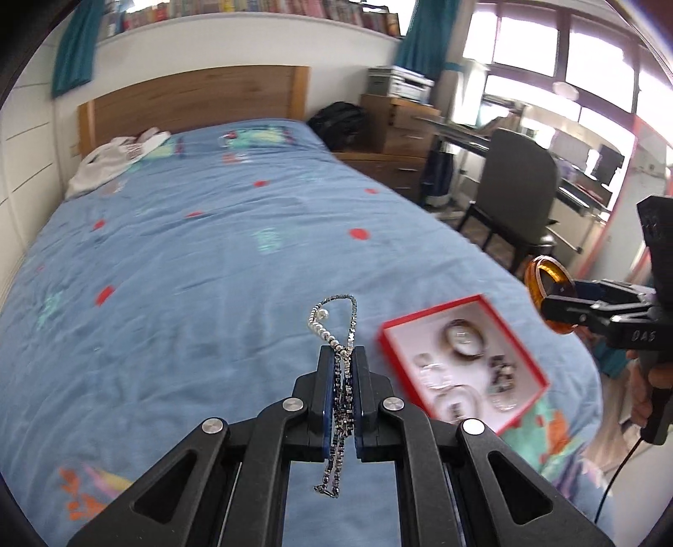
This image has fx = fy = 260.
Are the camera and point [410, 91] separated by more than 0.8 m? Yes.
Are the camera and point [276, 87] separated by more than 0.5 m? Yes.
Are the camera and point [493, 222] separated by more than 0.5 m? Yes.
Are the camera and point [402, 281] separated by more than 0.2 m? Yes.
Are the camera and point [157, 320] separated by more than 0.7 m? No.
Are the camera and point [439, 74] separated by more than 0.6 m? Yes.
